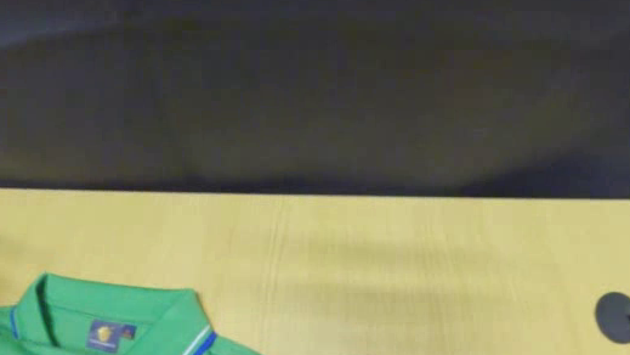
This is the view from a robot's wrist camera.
How distant is point <395, 22> from point <525, 201>? [mm] Roughly is fine. Say it as you would aloud. two hundred thirty-nine millimetres
i need the depth for point <253, 139>
[mm] Roughly is fine. Say it as you would aloud. three hundred eleven millimetres
From this vantage point, how far off is point <395, 22>? [mm] Roughly is fine. Say it as you would aloud. two hundred twenty-five millimetres
At what distance from the camera does point <175, 140> appear? [mm] Roughly is fine. Say it as you would aloud. three hundred twelve millimetres
How far are point <253, 139> and point <566, 221> from each other? [mm] Roughly is fine. Say it as you would aloud. three hundred five millimetres
If I'm looking through this camera, how far away is point <140, 119>? [mm] Roughly is fine. Say it as you would aloud. two hundred ninety-four millimetres
Find the real distance, not the image one, between point <120, 191> and point <175, 140>. [mm] Roughly is fine. Say it as you would aloud. one hundred four millimetres
What depth does the camera see point <120, 191> at? [mm] Roughly is fine. Say it as you would aloud. three hundred fifty-nine millimetres
